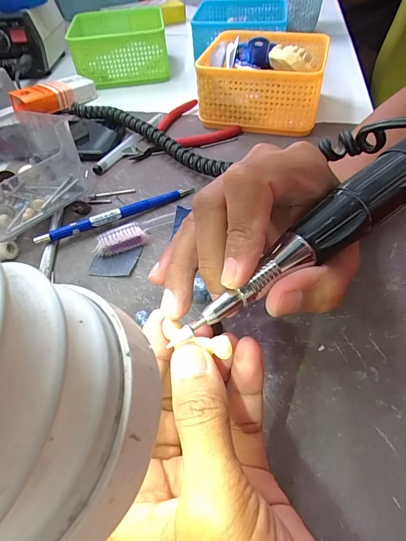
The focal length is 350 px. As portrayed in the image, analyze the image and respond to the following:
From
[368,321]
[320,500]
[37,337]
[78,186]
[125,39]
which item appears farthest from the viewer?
[125,39]

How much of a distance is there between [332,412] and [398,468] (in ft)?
0.117

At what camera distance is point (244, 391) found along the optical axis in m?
0.146

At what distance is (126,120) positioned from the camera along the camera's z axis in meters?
0.374

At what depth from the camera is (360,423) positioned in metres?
0.181

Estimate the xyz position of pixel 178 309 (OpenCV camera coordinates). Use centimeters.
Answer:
(-1.1, 1.7, 15.5)

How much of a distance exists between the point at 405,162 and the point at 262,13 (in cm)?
51.2

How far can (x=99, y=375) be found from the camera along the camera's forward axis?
0.229 ft

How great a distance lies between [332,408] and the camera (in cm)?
18.7

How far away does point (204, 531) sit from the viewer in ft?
0.315

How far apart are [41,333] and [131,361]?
0.84 inches

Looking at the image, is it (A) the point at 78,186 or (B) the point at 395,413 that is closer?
(B) the point at 395,413

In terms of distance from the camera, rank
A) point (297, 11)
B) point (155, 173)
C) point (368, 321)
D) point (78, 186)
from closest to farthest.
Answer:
point (368, 321), point (78, 186), point (155, 173), point (297, 11)

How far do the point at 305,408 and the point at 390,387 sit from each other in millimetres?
49

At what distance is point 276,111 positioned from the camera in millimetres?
351

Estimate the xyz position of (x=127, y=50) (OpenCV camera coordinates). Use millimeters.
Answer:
(-98, -286, 445)

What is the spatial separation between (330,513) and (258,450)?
0.160 ft

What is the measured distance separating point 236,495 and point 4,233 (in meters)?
0.244

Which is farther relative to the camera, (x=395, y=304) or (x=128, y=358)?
(x=395, y=304)

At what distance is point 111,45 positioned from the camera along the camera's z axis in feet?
1.436

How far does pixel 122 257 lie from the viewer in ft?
0.873

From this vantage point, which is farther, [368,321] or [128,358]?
[368,321]

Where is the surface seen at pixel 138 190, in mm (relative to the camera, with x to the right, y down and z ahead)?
(-60, -74, 320)
